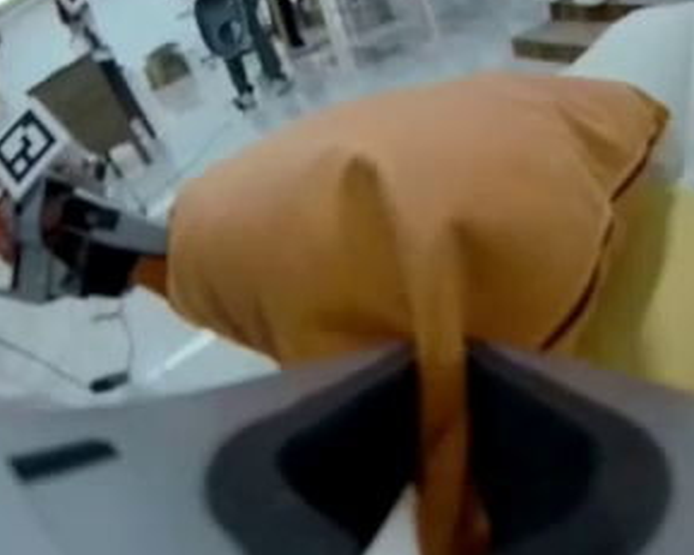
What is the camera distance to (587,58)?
421 millimetres

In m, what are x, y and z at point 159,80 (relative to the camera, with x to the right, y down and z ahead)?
(-2.934, -2.681, 4.778)

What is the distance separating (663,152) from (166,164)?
7.405ft

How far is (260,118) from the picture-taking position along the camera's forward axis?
1.89 metres

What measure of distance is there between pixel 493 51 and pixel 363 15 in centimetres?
211.8

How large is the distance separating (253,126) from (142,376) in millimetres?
1428

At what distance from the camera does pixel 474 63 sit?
142.3cm

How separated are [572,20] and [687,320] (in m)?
1.69

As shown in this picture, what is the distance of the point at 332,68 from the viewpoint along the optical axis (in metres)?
2.14

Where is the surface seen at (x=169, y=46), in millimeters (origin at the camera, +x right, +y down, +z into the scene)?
(-2852, -3177, 4633)

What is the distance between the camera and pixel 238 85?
2098mm

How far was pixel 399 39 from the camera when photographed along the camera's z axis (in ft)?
7.24

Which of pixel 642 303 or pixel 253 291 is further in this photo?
pixel 642 303

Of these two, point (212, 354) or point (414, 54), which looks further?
point (414, 54)

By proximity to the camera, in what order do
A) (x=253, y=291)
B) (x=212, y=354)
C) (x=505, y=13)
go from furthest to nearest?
(x=505, y=13)
(x=212, y=354)
(x=253, y=291)

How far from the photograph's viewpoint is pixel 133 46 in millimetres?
4408

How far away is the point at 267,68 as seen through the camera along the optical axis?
224.9cm
